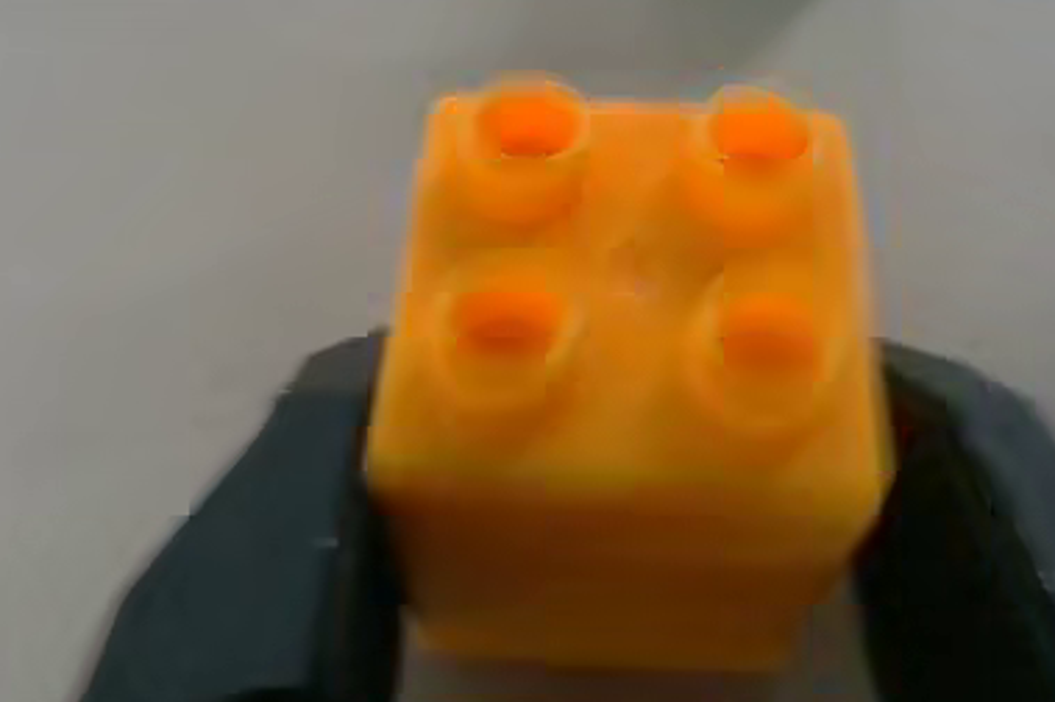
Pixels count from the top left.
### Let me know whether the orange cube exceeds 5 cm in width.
no

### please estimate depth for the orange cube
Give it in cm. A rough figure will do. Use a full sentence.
The orange cube sits 7 cm from the camera.

